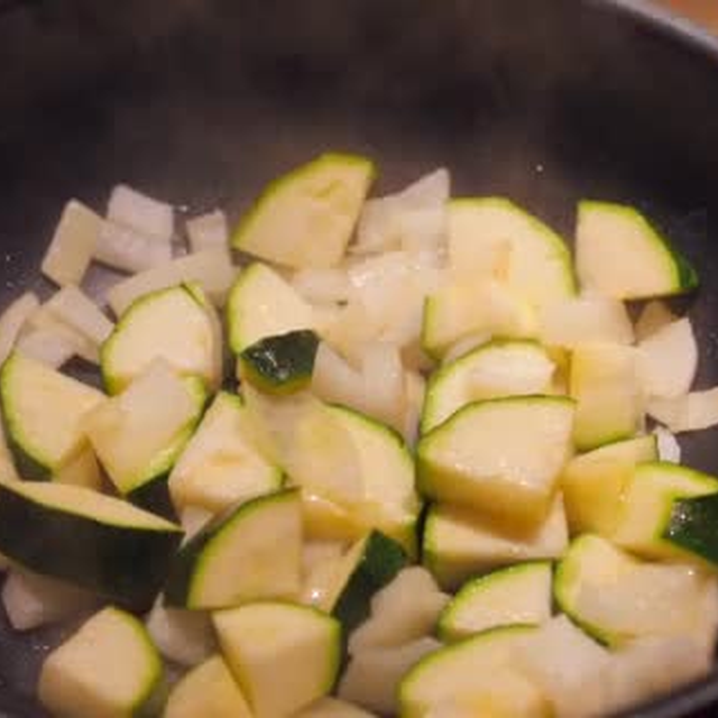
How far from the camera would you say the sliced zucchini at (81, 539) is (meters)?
0.417 m.
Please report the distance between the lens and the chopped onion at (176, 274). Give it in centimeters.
49.1 cm.
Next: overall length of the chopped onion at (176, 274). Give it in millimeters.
31 mm.
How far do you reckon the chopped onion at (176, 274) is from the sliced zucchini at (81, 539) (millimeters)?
95 mm.
